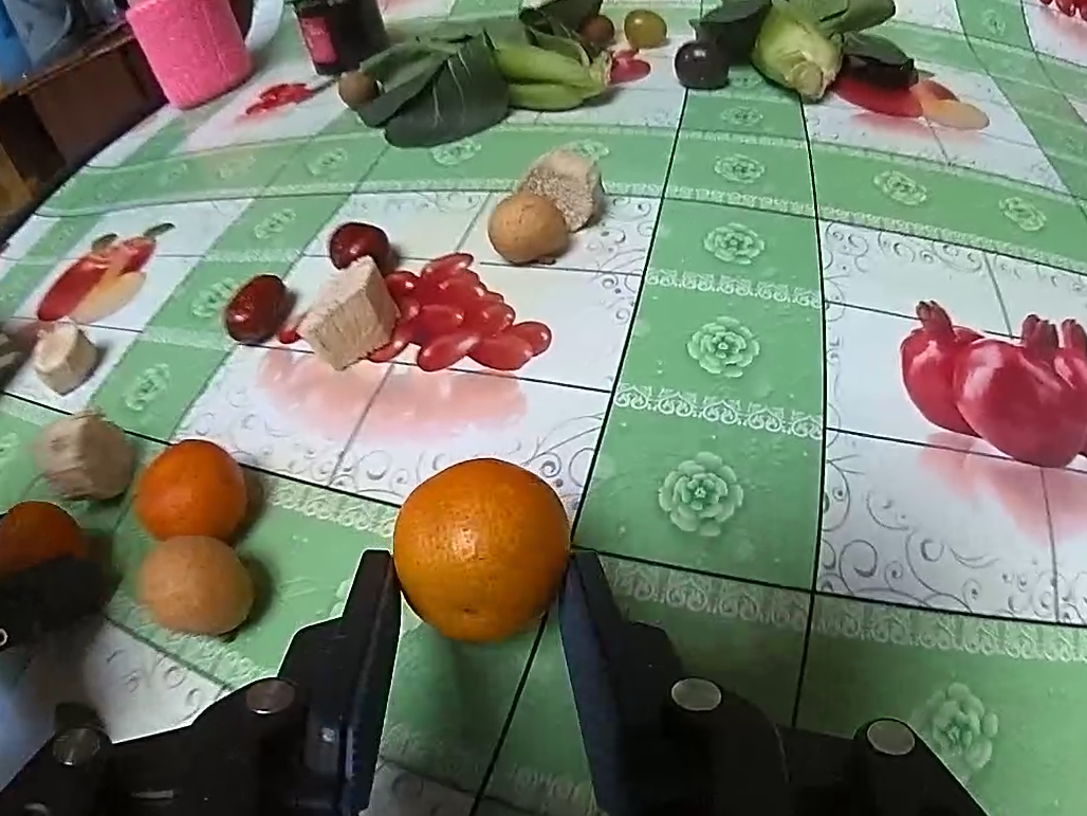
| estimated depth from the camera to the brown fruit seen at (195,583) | 13.9 centimeters |
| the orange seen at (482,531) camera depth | 11.1 centimeters |
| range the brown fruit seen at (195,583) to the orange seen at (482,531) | 7.4 centimeters |
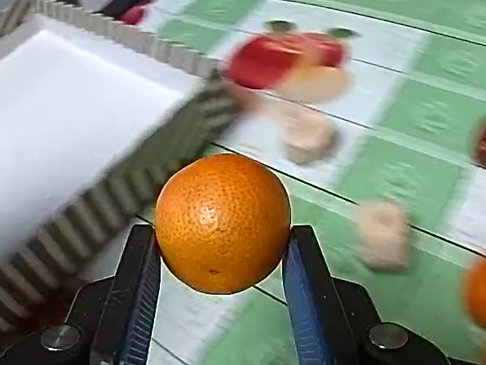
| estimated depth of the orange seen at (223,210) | 11.0 centimeters |
